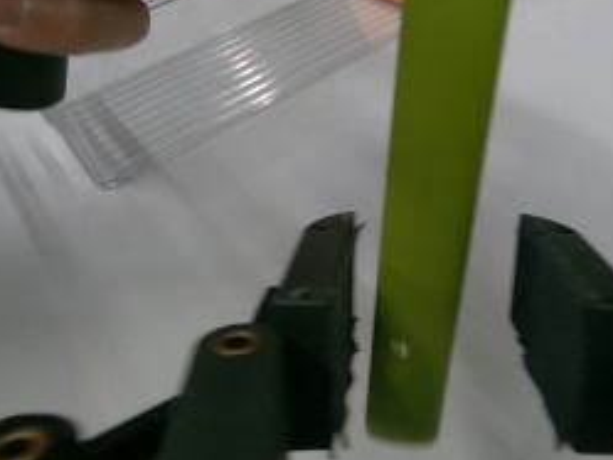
i need the depth for the rack at (217, 79)
(Unit: centimetres) Leave out the unit.
32.7

depth of the point at (535, 308)
(Unit: centimetres) Leave out the unit.
8.7

Camera distance of the point at (537, 306), in centimetres? Leave out the unit.
8.6

camera to the point at (35, 13) distance pls
(Unit: centimetres) Leave out the unit.
15.5

